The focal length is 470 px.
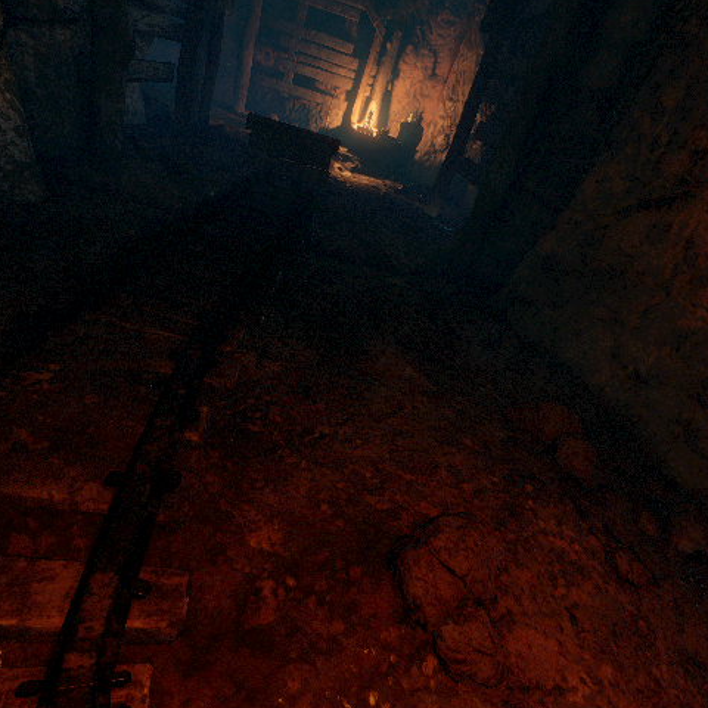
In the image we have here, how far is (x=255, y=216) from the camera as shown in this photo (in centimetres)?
475

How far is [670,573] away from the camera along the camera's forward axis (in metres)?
2.33

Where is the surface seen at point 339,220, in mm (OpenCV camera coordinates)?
(-179, -1674, 5772)

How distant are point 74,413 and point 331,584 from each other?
1.20m

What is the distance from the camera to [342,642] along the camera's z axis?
1.54 metres

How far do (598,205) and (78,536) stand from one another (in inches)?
155

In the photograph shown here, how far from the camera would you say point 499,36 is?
6.42 metres

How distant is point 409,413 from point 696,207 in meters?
2.31

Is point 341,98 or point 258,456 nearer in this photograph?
point 258,456

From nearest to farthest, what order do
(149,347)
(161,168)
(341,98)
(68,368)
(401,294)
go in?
(68,368) → (149,347) → (401,294) → (161,168) → (341,98)

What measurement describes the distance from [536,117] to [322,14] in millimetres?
9538

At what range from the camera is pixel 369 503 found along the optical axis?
199 cm

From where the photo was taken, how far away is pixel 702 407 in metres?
2.83

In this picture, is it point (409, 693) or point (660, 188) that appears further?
point (660, 188)

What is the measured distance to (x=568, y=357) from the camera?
11.8 ft

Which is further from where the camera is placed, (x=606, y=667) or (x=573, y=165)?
(x=573, y=165)

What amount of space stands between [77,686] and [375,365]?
7.41 ft

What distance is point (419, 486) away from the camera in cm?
212

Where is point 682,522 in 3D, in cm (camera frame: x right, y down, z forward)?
(168, 86, 252)

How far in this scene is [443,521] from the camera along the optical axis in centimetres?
178

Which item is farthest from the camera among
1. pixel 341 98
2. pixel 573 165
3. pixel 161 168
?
pixel 341 98

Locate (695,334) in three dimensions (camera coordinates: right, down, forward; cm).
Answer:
(208, -13, 292)

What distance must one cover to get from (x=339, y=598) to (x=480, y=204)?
439 centimetres
